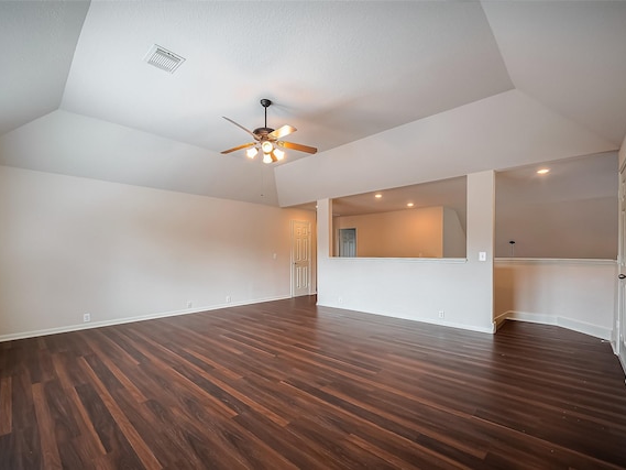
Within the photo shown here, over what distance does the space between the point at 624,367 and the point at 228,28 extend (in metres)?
5.01

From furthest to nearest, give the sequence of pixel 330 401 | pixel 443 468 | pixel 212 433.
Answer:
1. pixel 330 401
2. pixel 212 433
3. pixel 443 468

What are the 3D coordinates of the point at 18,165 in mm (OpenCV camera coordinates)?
(-4474, -1050, 4368)

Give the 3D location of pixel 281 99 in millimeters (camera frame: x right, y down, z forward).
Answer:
(-376, -1592, 3384)

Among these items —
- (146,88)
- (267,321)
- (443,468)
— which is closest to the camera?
(443,468)

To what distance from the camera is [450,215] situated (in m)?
7.88

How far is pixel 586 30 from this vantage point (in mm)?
1860

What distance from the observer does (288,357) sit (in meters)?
3.51

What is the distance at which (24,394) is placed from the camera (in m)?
2.64

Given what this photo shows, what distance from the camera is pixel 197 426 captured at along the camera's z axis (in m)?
2.15

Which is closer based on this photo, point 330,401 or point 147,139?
point 330,401

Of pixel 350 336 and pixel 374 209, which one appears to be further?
pixel 374 209

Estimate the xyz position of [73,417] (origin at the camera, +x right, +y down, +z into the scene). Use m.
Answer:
(-1.89, 1.44, 2.27)

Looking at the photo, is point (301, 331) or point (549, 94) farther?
point (301, 331)

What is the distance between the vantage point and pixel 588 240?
21.5 ft

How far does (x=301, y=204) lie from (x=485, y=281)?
172 inches

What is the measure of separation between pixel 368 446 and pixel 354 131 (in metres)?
3.89

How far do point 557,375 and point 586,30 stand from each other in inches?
120

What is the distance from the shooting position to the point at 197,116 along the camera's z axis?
3845 millimetres

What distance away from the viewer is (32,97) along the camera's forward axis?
3.12 meters

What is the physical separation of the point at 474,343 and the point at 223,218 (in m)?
5.48

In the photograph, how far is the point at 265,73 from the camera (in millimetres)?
2859

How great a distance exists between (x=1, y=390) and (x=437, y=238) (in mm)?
8028
